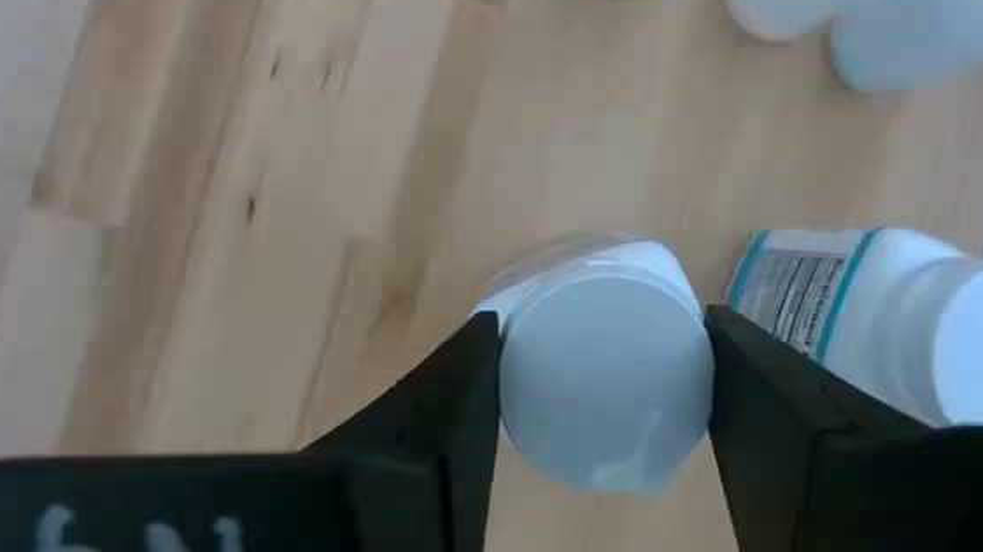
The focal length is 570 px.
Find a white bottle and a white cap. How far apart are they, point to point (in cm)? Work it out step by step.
White bottle: at (945, 326), depth ≈ 11.4 cm
White cap: at (605, 368), depth ≈ 9.3 cm
Gap in the image plane ≈ 7.2 cm
Depth gap = 11.4 − 9.3 = 2.1 cm
Straight-line distance = √(gap in the image plane² + depth gap²) = √(7.2² + 2.1²) = 7.5 cm
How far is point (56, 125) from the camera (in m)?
0.28
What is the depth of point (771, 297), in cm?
16.5
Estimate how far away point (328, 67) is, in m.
0.30
